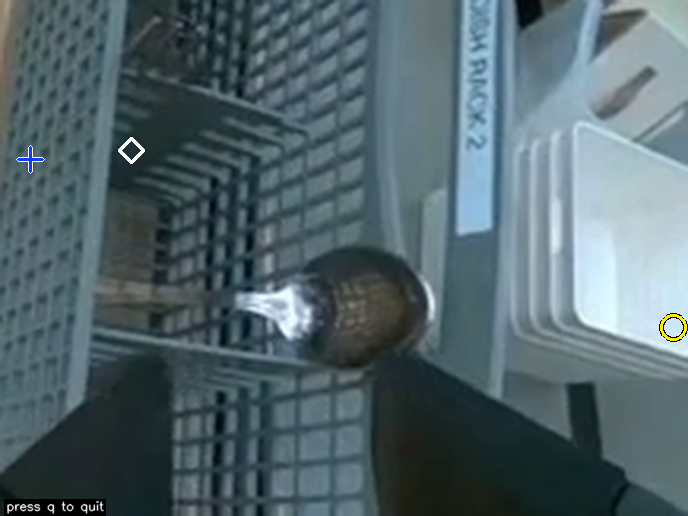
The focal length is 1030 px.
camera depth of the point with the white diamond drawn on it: 15.5 inches
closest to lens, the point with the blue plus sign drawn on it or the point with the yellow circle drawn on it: the point with the blue plus sign drawn on it
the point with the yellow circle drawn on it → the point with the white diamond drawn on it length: 52.2 inches
